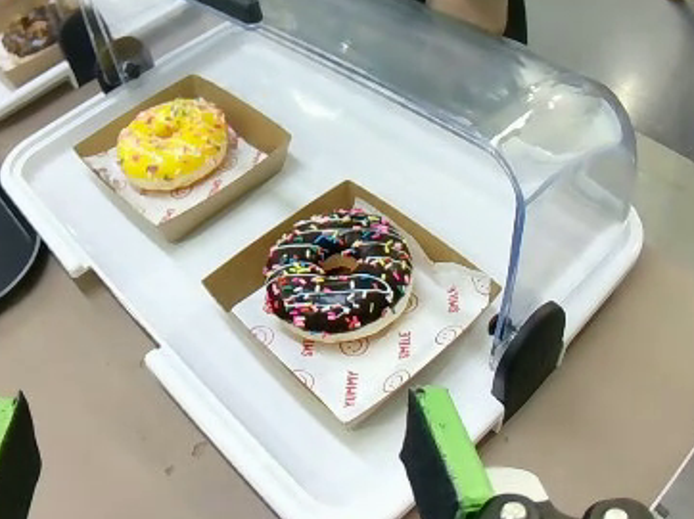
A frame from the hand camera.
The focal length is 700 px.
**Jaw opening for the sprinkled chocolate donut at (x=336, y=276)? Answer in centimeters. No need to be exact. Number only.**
9

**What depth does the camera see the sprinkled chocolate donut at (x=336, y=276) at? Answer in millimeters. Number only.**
409

